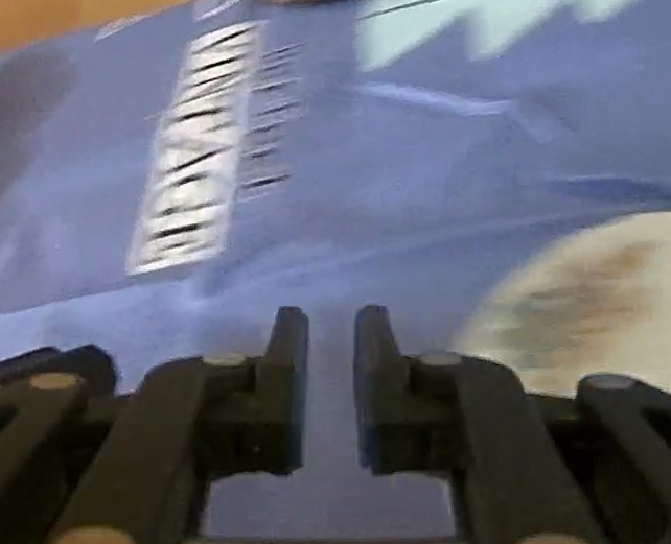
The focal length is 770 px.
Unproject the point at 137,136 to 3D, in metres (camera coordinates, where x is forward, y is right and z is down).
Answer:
(0.348, -0.092, -0.061)

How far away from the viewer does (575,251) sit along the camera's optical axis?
0.665 feet

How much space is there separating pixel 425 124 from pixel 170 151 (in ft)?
0.369

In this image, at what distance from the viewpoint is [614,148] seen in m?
0.260

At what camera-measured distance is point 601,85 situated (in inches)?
11.21

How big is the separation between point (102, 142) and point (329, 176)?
0.411ft

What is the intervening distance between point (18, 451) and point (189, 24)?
36.9 centimetres

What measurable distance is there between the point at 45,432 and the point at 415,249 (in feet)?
0.625

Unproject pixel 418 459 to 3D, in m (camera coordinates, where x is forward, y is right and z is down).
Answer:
(0.096, 0.010, 0.024)

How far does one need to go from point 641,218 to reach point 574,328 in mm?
35

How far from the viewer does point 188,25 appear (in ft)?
1.334

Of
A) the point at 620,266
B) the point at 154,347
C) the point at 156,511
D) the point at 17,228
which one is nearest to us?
the point at 156,511

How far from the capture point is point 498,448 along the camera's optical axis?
0.077 meters

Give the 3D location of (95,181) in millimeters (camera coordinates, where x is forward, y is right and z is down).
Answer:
(335, -107, -39)

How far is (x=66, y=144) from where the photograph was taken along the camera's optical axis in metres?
0.359

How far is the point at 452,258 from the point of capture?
0.251m

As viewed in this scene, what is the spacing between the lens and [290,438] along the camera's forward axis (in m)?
0.095

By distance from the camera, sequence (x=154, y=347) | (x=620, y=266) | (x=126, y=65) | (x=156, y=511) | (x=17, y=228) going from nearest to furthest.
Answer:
(x=156, y=511) < (x=620, y=266) < (x=154, y=347) < (x=17, y=228) < (x=126, y=65)

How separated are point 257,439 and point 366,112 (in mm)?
237

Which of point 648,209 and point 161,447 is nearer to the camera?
point 161,447

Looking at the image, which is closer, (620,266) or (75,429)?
(75,429)

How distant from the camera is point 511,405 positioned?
8.7 cm

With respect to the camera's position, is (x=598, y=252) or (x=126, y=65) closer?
(x=598, y=252)
